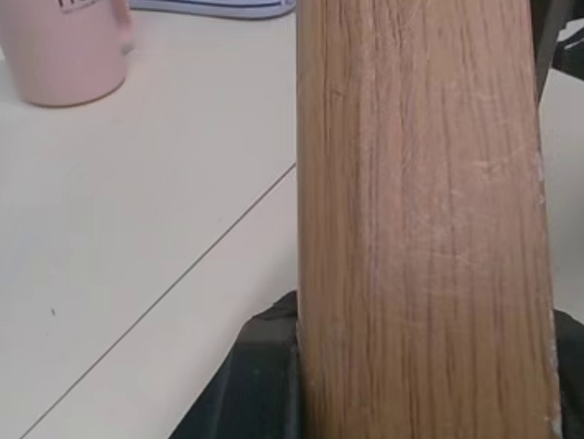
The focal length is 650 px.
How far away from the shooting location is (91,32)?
439 mm

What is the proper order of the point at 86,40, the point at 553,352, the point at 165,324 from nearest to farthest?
the point at 553,352 < the point at 165,324 < the point at 86,40

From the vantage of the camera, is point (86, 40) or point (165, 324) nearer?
point (165, 324)

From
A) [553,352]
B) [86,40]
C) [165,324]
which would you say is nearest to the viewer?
[553,352]

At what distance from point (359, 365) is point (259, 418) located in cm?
1.2

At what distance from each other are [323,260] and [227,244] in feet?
0.82

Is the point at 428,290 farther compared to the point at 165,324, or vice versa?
the point at 165,324

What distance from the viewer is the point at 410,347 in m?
0.07

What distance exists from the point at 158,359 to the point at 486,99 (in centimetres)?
22.2

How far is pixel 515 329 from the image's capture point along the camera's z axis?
0.224 ft

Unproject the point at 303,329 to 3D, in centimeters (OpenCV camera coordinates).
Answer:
(0.2, 1.3, 7.7)

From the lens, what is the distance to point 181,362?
0.888 ft

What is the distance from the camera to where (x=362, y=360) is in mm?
71

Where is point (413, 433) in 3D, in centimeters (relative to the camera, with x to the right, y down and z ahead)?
(1.3, 2.3, 6.7)

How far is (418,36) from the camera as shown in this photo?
0.274 ft

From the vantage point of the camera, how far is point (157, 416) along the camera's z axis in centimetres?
25.1

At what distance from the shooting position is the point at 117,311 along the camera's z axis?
297 millimetres

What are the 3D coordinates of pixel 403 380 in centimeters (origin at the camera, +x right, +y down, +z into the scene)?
(1.2, 1.8, 6.9)

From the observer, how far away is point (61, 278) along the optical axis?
1.037 ft

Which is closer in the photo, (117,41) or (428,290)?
(428,290)

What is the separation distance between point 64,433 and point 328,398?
20.7 cm

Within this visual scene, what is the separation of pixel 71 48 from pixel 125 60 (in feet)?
0.24
